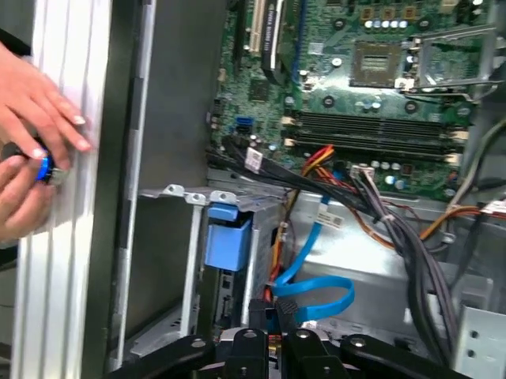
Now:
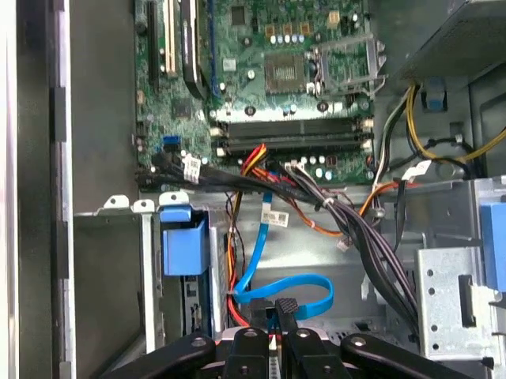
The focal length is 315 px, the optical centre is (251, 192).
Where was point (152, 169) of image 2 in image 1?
[222, 148]
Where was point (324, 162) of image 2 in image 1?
[399, 169]
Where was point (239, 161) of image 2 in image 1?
[306, 154]
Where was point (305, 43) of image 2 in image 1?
[407, 30]
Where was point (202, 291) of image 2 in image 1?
[236, 284]
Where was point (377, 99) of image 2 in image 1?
[484, 105]
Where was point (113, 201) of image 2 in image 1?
[171, 189]
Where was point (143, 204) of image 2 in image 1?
[195, 197]
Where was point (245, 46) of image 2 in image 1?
[336, 28]
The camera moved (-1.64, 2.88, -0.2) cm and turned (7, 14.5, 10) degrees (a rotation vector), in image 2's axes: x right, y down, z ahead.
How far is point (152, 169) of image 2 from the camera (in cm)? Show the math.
Match in image 1: (222, 148)
Lens distortion: small
Corrected for the turn = (222, 148) rotated by (-7, -14.5, -10) degrees = (134, 199)
Shift in y = 199 - 169 = 30 px
Pixels from centre = 199 - 192 = 7 px
Depth = (focal length * move down - pixels from centre * move ahead) / shift = (315 * 2.88 - 7 * (-0.2)) / 30 = (907.2 - (-1.4)) / 30 = 908.6 / 30 = 30.3 cm
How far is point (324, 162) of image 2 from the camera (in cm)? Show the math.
Match in image 1: (399, 169)
Lens distortion: small
Corrected for the turn = (399, 169) rotated by (-7, -14.5, -10) degrees = (308, 191)
Shift in y = 191 - 162 = 29 px
Pixels from centre = 191 - 192 = -1 px
Depth = (focal length * move down - pixels from centre * move ahead) / shift = (315 * 2.88 - (-1) * (-0.2)) / 29 = (907.2 - 0.2) / 29 = 907 / 29 = 31.3 cm
